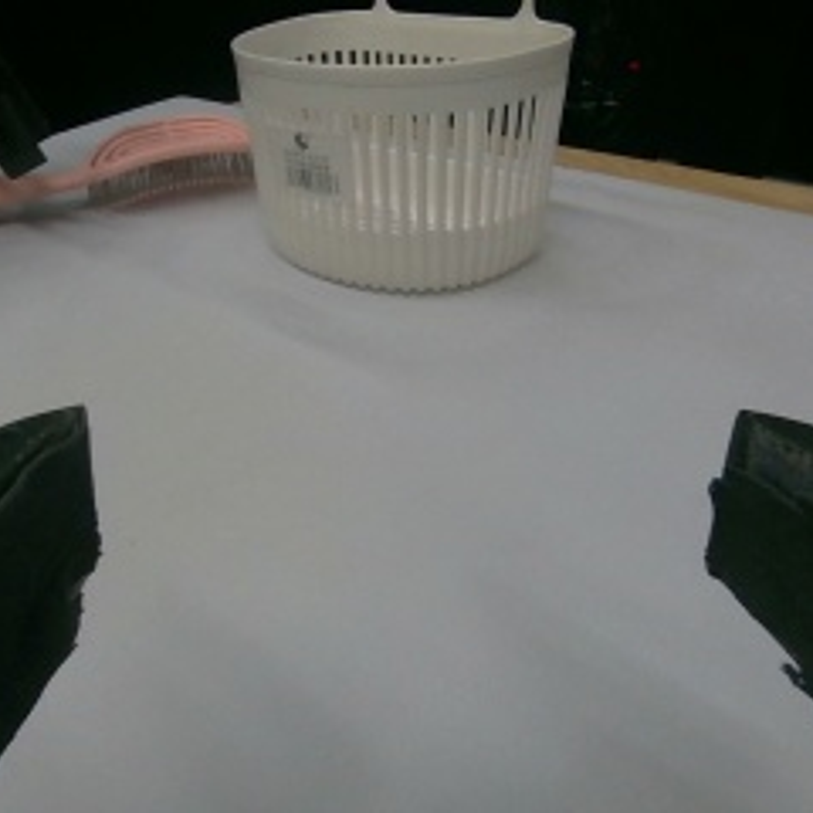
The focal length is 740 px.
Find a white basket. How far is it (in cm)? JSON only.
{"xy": [401, 103], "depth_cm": 28.8}
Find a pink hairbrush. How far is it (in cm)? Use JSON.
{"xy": [171, 154], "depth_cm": 46.4}
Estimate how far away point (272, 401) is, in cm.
28.4
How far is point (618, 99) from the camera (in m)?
1.888
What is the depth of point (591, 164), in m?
0.508
